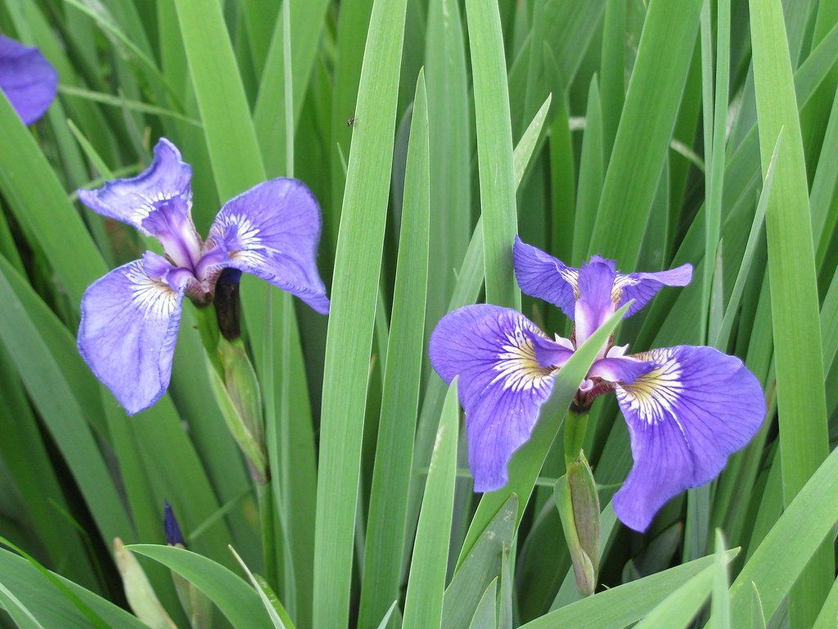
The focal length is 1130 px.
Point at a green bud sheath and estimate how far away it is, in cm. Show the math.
Position in the image: (581, 521)
Edges: (579, 454), (587, 595)
Span in pixels = sqrt((587 - 579)^2 + (595 - 454)^2) = 141 px
Actual span ≈ 3.7 cm
Depth = focal length * actual span / span in pixels = 1130 * 3.7 / 141 = 29.7 cm
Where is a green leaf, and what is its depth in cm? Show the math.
Position in the image: (539, 435)
Edges: (461, 563), (623, 307)
Span in pixels = sqrt((623 - 461)^2 + (563 - 307)^2) = 303 px
Actual span ≈ 7.8 cm
Depth = focal length * actual span / span in pixels = 1130 * 7.8 / 303 = 29.1 cm
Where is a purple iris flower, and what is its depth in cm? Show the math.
Position in the image: (643, 385)
Edges: (438, 327), (752, 435)
Span in pixels = sqrt((752 - 438)^2 + (435 - 327)^2) = 332 px
Actual span ≈ 8.5 cm
Depth = focal length * actual span / span in pixels = 1130 * 8.5 / 332 = 28.9 cm
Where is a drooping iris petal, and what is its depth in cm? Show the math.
Position in the image: (491, 383)
Edges: (481, 305), (504, 484)
Span in pixels = sqrt((504 - 481)^2 + (484 - 305)^2) = 180 px
Actual span ≈ 4.6 cm
Depth = focal length * actual span / span in pixels = 1130 * 4.6 / 180 = 28.9 cm
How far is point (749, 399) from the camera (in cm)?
28.0
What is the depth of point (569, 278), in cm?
31.8
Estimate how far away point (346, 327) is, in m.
0.290
